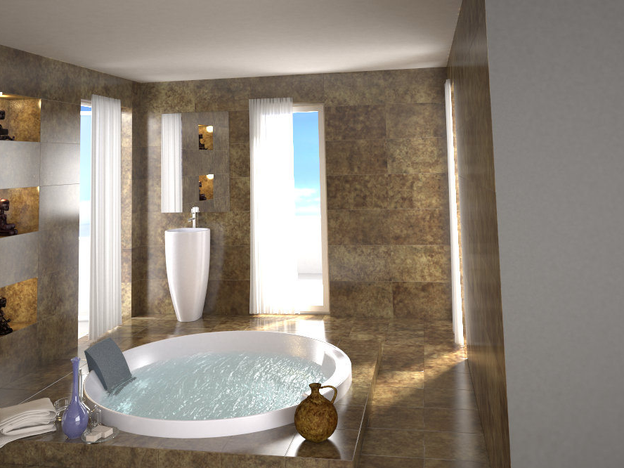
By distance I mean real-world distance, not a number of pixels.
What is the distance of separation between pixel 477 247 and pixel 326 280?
3.27m

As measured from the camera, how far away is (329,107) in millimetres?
6234

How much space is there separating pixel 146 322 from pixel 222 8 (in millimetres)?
3908

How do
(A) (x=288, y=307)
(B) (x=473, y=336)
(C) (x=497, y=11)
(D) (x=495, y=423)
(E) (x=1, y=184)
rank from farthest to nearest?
(A) (x=288, y=307) > (E) (x=1, y=184) > (B) (x=473, y=336) > (D) (x=495, y=423) > (C) (x=497, y=11)

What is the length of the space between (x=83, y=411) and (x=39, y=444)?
0.88 ft

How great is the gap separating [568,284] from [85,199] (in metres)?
5.40

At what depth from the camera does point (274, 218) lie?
6447 millimetres

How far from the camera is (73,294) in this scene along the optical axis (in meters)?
5.56

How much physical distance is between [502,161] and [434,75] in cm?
392

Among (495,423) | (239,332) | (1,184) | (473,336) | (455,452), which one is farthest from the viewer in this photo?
(239,332)

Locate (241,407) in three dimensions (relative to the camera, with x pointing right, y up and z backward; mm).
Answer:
(-431, -1032, -4023)

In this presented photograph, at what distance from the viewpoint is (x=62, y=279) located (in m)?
5.37

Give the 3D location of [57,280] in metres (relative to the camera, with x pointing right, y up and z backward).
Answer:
(-2.14, -0.38, -5.30)

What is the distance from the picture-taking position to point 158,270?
678cm

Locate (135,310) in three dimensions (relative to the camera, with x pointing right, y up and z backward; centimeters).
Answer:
(-187, -79, -677)

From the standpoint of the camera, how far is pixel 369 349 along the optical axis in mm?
4958

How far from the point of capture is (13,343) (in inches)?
189

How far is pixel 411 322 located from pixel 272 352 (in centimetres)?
168

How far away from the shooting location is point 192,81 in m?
6.47

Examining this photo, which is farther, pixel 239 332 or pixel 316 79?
pixel 316 79

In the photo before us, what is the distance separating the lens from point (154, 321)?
649 centimetres

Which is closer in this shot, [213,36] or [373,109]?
[213,36]

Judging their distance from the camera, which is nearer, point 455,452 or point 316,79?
point 455,452
